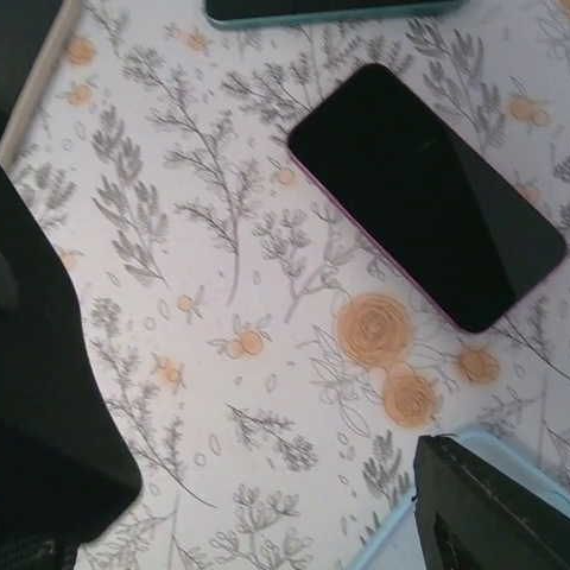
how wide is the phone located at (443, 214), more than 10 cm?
no
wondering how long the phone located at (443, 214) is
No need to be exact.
approximately 14 cm
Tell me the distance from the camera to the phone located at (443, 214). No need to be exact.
approximately 26 cm
